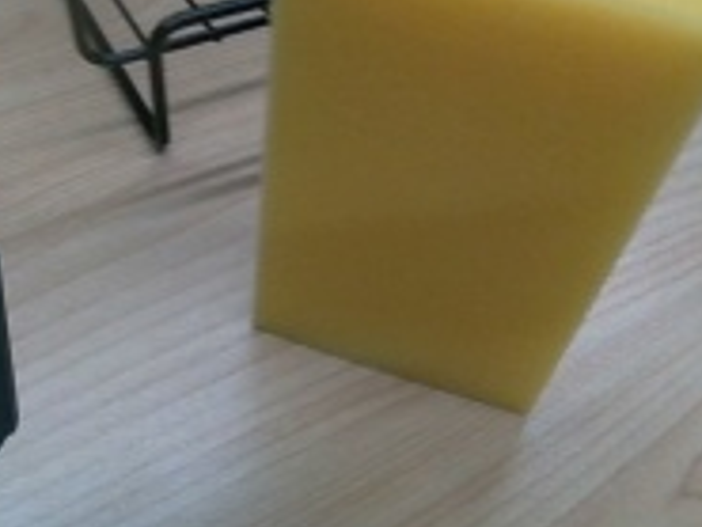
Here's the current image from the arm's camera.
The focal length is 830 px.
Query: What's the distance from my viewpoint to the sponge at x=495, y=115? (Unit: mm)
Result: 133 mm
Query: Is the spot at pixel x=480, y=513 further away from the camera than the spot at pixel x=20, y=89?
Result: No
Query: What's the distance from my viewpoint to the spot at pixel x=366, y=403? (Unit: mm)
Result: 193 mm
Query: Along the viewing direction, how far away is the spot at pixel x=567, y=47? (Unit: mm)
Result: 121 mm
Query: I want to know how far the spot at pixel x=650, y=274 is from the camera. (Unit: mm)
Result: 228 mm
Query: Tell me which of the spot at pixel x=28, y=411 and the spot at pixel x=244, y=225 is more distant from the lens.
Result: The spot at pixel x=244, y=225
